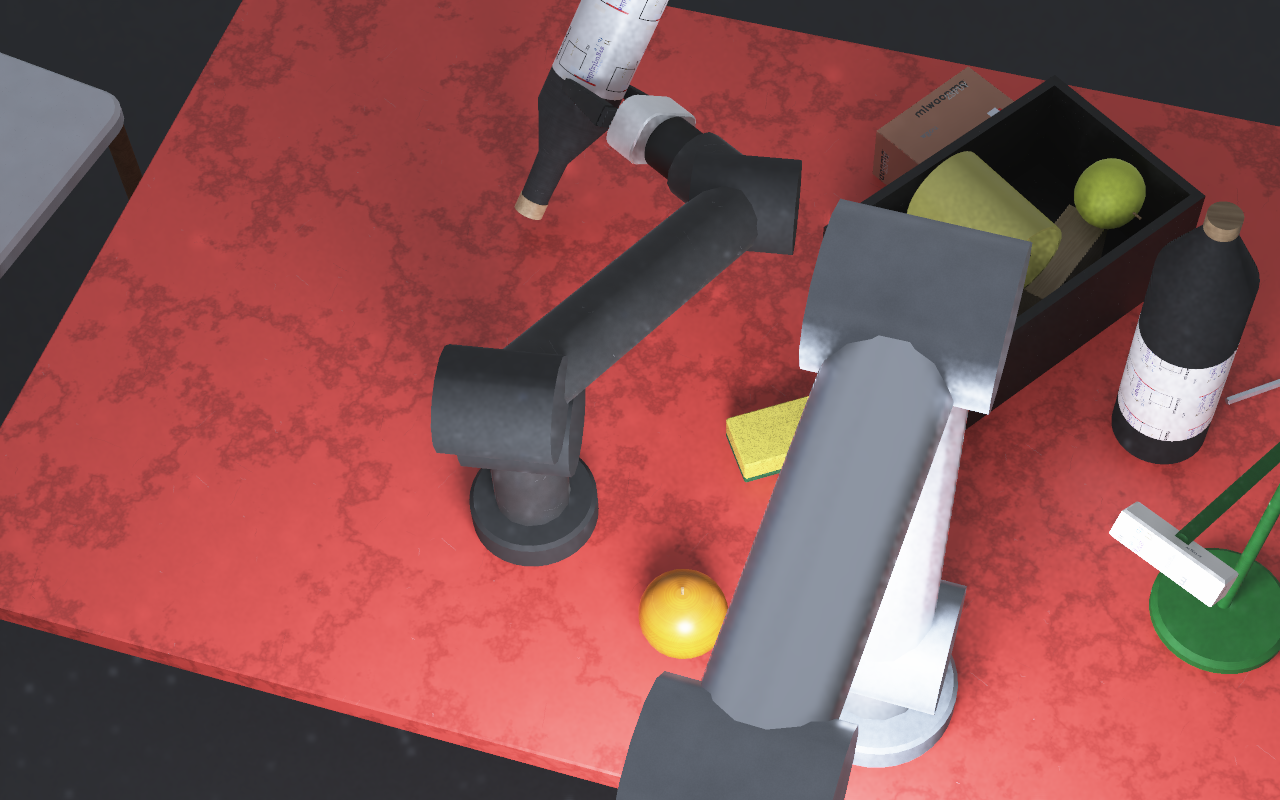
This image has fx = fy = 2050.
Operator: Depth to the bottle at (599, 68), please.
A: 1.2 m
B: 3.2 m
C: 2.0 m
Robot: C
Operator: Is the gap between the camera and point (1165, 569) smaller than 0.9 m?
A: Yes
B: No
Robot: B
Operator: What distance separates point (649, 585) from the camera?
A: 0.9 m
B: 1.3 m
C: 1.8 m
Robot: C
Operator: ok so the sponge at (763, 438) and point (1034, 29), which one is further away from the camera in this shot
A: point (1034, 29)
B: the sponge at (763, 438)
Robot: A
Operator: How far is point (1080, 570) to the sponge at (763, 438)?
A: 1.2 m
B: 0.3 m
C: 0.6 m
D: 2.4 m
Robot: B
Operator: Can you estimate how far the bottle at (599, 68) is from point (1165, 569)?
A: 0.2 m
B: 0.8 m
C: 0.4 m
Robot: B
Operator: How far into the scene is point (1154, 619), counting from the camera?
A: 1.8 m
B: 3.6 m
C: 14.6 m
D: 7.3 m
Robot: A
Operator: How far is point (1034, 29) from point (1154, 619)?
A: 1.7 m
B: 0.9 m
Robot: A
